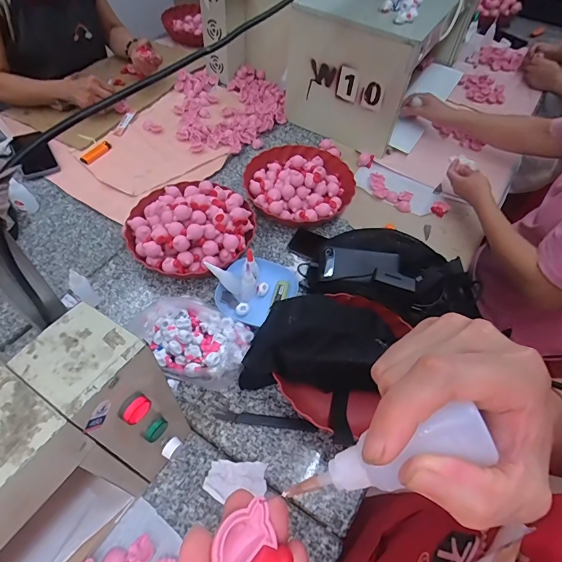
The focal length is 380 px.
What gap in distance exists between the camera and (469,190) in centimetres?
83.3

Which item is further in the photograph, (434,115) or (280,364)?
(434,115)

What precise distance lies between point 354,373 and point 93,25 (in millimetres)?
1298

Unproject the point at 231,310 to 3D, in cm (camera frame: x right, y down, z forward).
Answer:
(-9.1, 5.4, 69.7)

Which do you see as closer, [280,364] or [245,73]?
[280,364]

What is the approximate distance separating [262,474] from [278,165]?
0.65 m

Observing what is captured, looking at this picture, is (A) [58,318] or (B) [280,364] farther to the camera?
(B) [280,364]

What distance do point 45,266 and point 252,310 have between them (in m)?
0.41

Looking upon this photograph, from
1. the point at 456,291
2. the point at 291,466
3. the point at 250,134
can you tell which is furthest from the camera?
the point at 250,134

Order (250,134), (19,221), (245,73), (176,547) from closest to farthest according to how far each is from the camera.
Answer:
1. (176,547)
2. (19,221)
3. (250,134)
4. (245,73)

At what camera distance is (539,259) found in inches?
25.77

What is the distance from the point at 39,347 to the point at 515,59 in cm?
157.8

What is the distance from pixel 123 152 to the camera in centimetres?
94.6

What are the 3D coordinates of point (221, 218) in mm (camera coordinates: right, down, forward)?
(-109, -115, 704)

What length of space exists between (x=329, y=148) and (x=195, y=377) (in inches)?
26.17

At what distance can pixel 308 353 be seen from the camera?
0.56m

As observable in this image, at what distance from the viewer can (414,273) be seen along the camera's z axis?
2.351ft

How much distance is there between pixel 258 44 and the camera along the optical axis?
106.6cm

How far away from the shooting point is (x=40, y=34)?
106.4 cm

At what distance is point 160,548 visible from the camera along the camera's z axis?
483 mm

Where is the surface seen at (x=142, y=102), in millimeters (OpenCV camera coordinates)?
(-391, -505, 1083)

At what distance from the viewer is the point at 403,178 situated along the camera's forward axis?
0.93 m

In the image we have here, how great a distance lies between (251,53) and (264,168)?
47.3 centimetres
